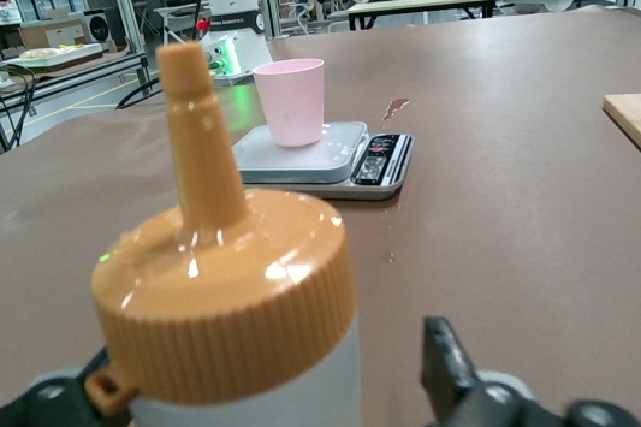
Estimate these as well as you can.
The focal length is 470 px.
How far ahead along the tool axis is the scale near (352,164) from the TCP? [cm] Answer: About 31.0 centimeters.
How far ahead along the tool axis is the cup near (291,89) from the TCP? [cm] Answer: About 31.5 centimeters.
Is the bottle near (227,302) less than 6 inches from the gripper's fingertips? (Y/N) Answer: Y
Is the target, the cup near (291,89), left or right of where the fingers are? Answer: Pretty sure it's left.
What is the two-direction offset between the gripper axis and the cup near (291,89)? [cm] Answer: You'd move 2.0 centimeters left and 9.1 centimeters up.
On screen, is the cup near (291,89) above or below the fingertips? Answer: The cup near (291,89) appears above the fingertips in the picture.
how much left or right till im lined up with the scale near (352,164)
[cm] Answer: It's 4.2 centimeters right.
